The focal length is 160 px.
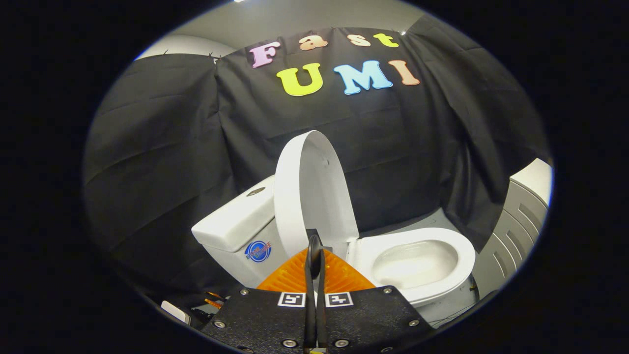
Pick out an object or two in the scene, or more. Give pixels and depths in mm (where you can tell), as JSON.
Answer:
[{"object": "tank", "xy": [235, 221], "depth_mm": 191}, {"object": "lid", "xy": [314, 189]}, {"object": "seat", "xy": [459, 256]}]

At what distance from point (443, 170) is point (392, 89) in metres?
0.87

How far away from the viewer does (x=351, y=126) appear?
102.8 cm

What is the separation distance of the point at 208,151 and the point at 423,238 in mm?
1234

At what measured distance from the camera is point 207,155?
846mm

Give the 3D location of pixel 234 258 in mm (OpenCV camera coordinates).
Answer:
(-119, 120, 181)

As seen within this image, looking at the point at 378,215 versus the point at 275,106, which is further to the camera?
the point at 378,215

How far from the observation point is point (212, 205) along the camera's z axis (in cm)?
82.5

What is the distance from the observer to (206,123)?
2.729 ft

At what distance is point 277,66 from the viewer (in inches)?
36.19

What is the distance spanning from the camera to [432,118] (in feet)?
3.16

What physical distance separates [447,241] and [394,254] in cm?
18.8

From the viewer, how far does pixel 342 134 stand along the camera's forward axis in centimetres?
104.5

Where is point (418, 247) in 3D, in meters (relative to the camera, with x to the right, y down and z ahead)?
(0.323, 0.236, 0.412)

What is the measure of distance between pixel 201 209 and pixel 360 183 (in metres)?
1.07

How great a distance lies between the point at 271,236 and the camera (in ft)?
0.77

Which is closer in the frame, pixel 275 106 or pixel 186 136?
pixel 186 136
